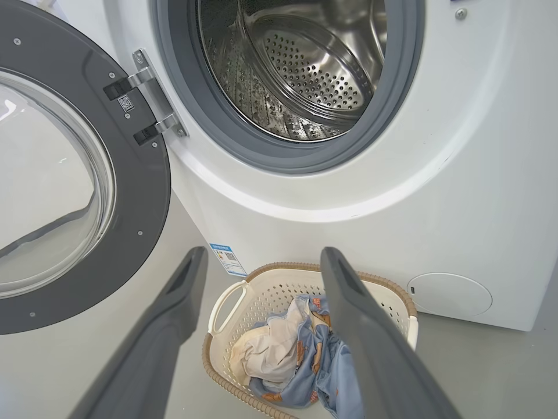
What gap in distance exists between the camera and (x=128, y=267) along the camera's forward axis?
44.6cm

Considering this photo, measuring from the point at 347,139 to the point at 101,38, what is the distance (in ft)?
1.200

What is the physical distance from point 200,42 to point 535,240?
0.465 m

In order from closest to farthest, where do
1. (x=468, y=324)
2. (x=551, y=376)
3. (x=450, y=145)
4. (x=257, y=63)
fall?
1. (x=450, y=145)
2. (x=551, y=376)
3. (x=468, y=324)
4. (x=257, y=63)

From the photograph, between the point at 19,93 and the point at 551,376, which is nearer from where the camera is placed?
the point at 19,93

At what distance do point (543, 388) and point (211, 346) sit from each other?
0.428 m

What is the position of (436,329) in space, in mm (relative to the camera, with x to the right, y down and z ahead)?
(238, 183, 449)

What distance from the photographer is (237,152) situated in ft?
1.395

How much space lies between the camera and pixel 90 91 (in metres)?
0.342

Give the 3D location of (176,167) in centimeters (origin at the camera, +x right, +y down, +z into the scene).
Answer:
(-18.3, -7.5, 49.1)

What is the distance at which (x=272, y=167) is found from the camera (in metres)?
0.418

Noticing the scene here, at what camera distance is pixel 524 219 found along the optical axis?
29.0 cm

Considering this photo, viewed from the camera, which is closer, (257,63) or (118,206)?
(118,206)

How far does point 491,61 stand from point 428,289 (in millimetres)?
293

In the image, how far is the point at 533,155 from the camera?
0.252 metres

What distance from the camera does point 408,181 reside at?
334 mm

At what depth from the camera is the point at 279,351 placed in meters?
0.394

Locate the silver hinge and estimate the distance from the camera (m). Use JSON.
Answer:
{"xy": [156, 98], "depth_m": 0.406}
